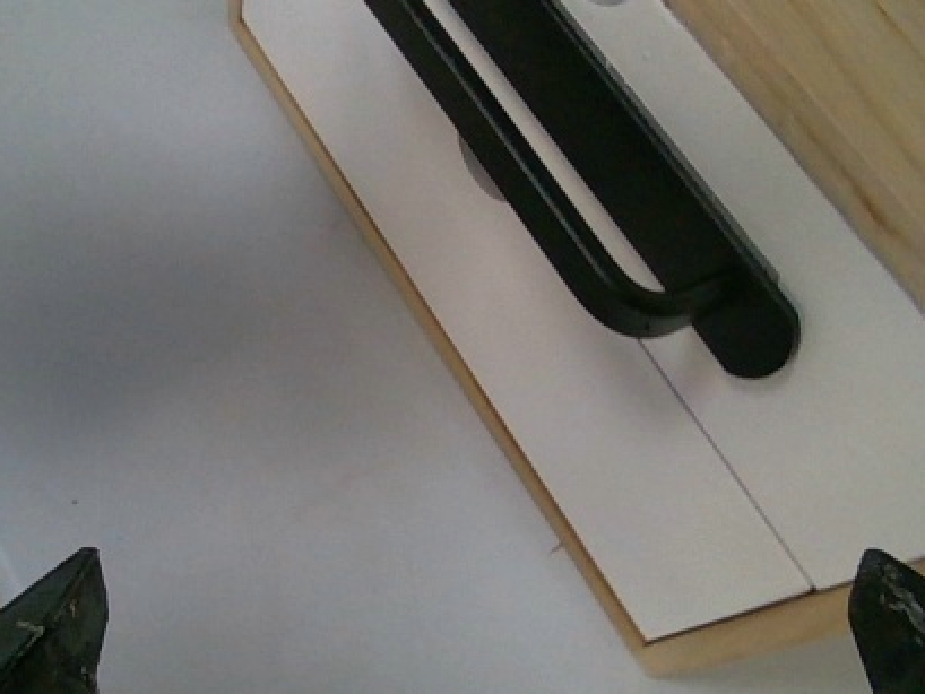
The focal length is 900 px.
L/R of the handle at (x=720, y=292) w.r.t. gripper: right
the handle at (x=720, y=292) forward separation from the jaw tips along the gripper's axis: 4.5 in
